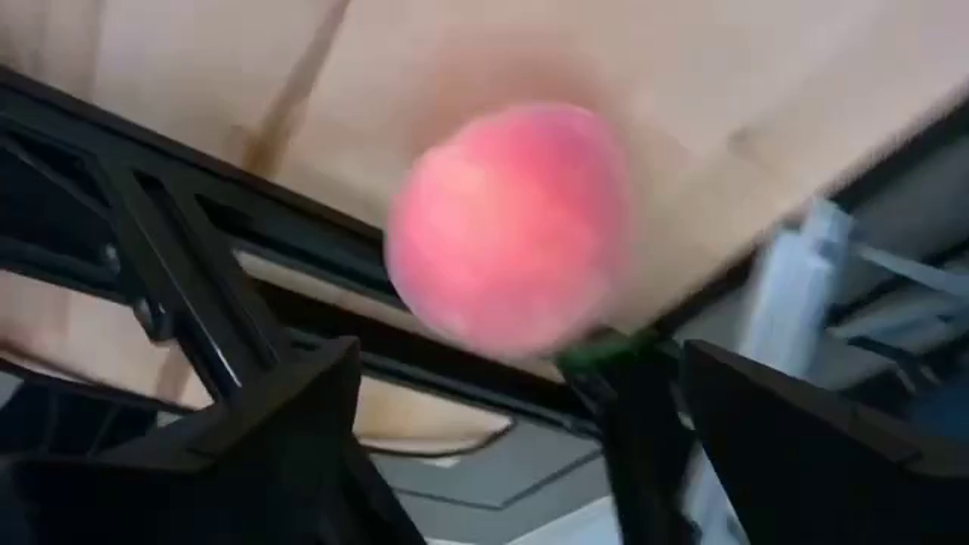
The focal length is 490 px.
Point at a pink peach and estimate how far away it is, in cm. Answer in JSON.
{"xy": [507, 227], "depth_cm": 13.5}
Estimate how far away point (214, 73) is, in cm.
15.5
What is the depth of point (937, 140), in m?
0.190
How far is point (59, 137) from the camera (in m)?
0.149
